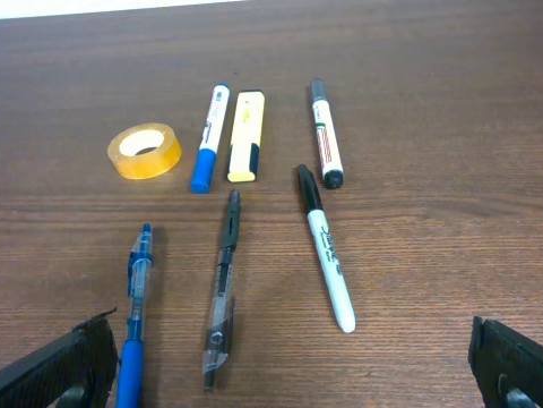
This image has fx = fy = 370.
**If the black cap at 308,187 is nudged a bit to the right in the camera view, does the horizontal gap between it and the yellow tape roll shrink?**
No.

**If the gripper were directly over the black cap at 308,187 but should be over the yellow tape roll, which way should it shift to correct the error, right or left?**
Left.

